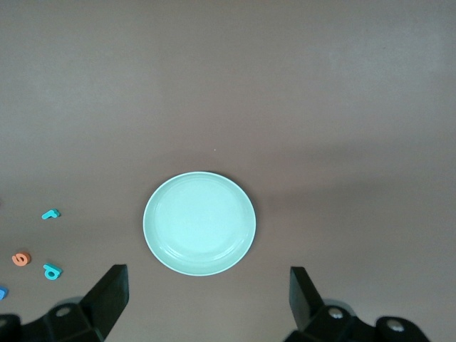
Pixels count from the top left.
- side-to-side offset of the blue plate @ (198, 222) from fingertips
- left 0.043 m
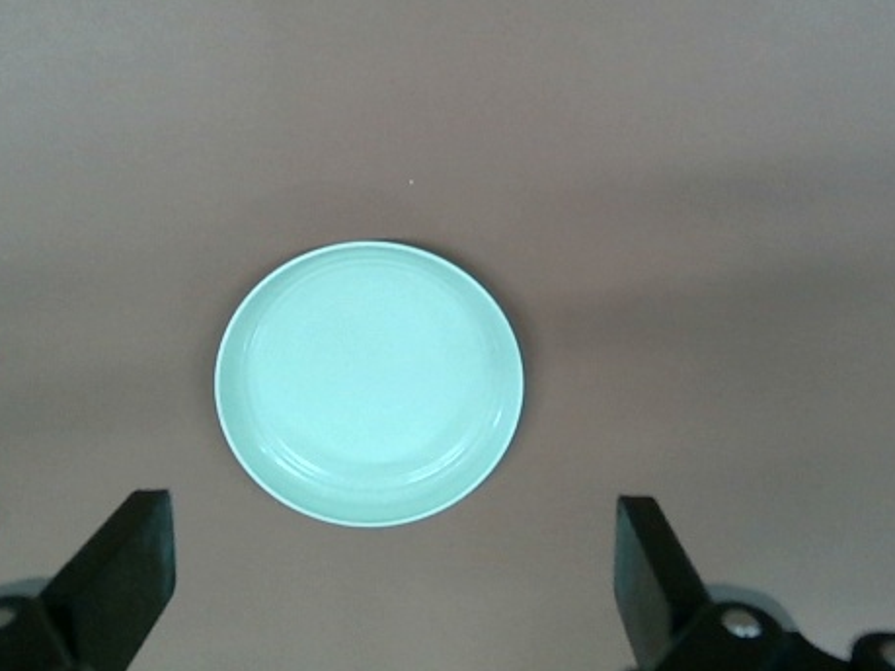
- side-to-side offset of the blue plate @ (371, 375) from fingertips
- left 0.039 m
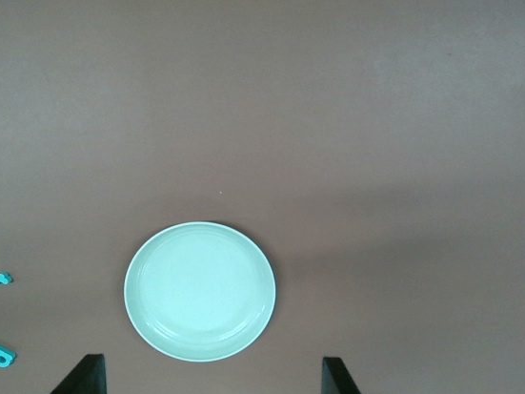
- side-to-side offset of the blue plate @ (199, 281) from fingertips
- left 0.043 m
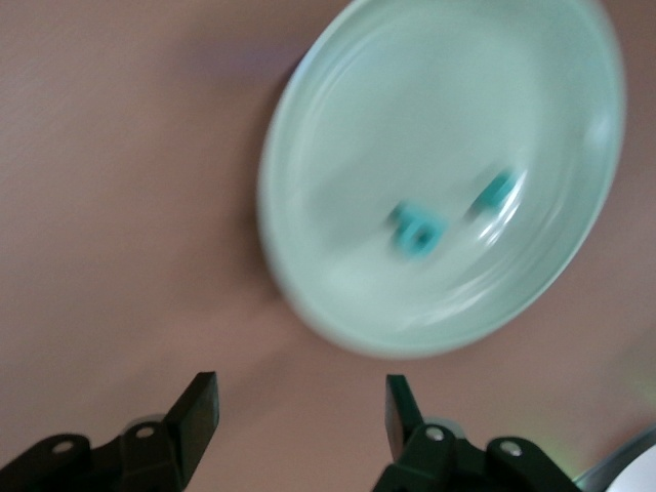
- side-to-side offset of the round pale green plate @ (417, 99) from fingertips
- right 0.054 m
